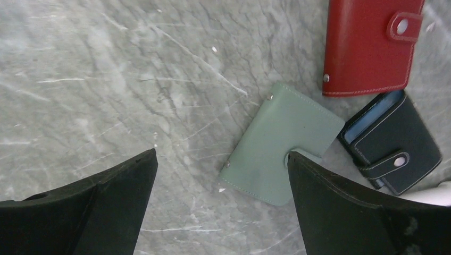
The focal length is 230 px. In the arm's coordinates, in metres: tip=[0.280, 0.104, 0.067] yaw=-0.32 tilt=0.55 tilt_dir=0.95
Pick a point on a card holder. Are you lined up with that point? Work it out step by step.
Card holder: at (393, 151)
Where the gripper would land: (210, 124)
Error right in the picture ≈ 0.179 m
Error up in the picture ≈ -0.032 m
Picture right, in the arm's axes = (cos(yaw), sin(yaw)) = (cos(-0.32), sin(-0.32)) = (0.949, -0.315)
Picture up, in the arm's axes = (-sin(yaw), cos(yaw)) = (0.315, 0.949)
Move = error right × picture right + error up × picture up = 0.179 × (0.949, -0.315) + (-0.032) × (0.315, 0.949) = (0.160, -0.087) m
Goal = tip + move = (0.280, 0.104) + (0.160, -0.087) = (0.440, 0.017) m
Length of the move = √(0.160² + (-0.087)²) = 0.182 m
Lined up (within 0.02 m)? 0.182 ≥ 0.02, so no
